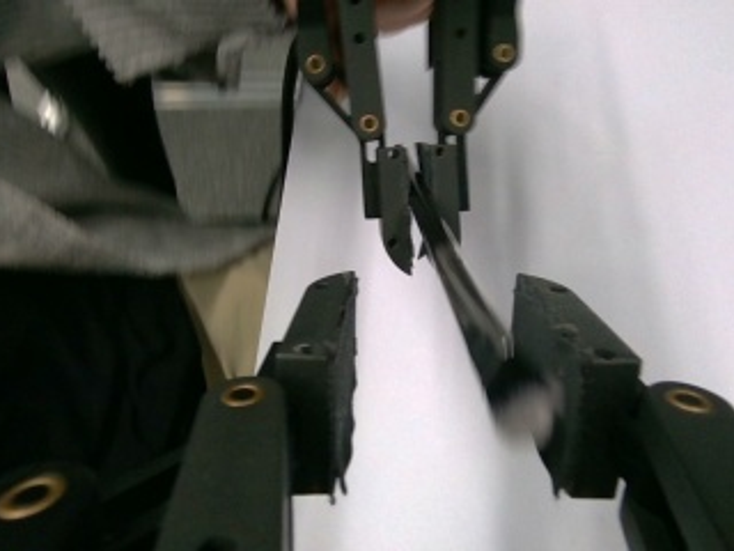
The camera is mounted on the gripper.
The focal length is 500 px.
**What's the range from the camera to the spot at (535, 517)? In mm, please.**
204 millimeters.

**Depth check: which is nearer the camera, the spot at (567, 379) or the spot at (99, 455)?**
The spot at (567, 379).

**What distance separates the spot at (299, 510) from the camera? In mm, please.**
214 millimeters.

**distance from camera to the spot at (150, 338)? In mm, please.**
343 millimeters.

